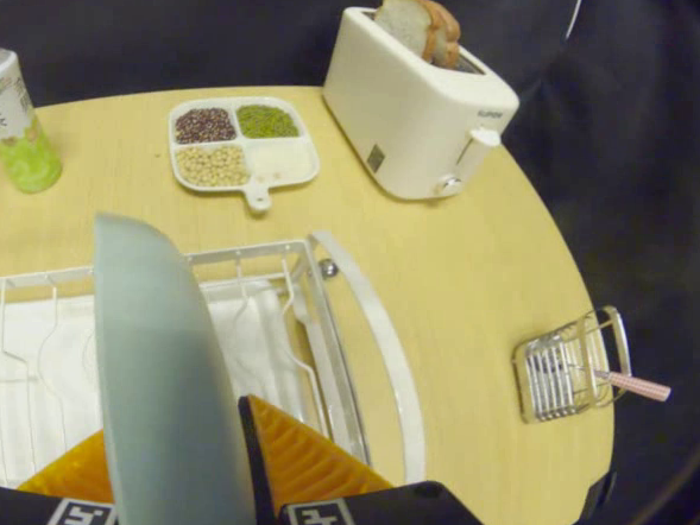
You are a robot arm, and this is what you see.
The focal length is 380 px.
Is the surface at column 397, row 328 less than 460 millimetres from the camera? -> yep
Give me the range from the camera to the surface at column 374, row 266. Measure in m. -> That's 0.381 metres.
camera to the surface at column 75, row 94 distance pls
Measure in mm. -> Roughly 423 millimetres from the viewpoint.
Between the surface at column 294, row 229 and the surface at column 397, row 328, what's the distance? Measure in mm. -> 148 millimetres
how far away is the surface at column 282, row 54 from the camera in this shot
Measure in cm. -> Estimated at 52.3 centimetres.
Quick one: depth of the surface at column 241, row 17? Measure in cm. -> I'd estimate 43.8 centimetres.
